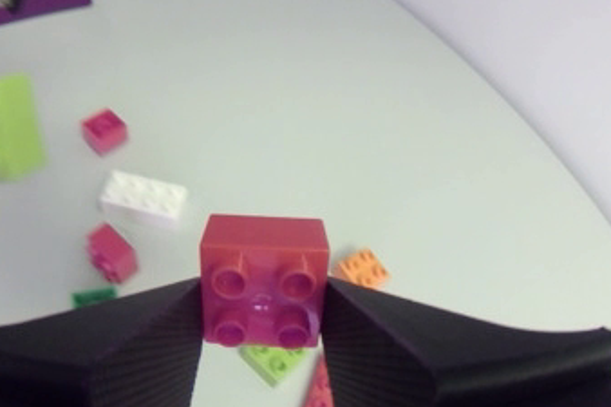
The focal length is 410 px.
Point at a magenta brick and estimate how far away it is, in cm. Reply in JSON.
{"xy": [261, 252], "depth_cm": 9.6}
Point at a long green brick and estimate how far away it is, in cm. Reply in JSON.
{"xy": [273, 362], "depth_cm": 24.0}
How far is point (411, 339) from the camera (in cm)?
5.3
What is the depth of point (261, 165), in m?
0.38
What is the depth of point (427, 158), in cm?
42.5
